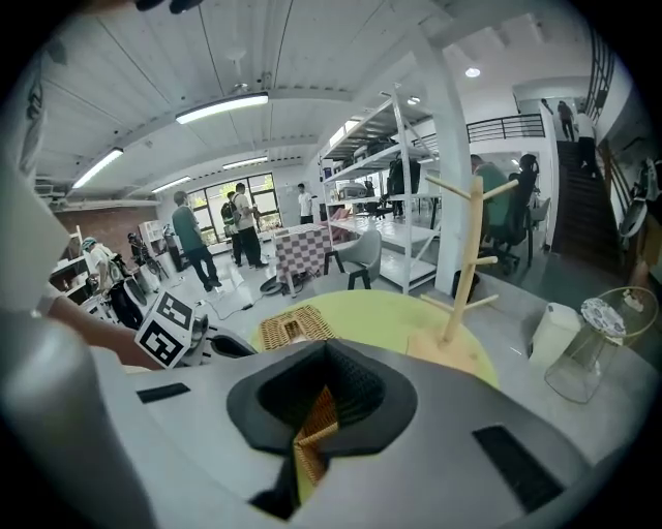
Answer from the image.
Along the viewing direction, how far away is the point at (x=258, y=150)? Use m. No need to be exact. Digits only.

3.2

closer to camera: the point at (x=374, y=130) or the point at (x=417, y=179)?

point at (x=417, y=179)

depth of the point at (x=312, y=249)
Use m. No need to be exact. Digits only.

1.8

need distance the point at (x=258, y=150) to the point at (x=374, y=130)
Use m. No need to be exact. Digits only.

3.0

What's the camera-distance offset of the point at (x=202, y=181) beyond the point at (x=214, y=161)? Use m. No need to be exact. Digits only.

0.8

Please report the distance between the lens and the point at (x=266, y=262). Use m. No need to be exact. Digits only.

3.2

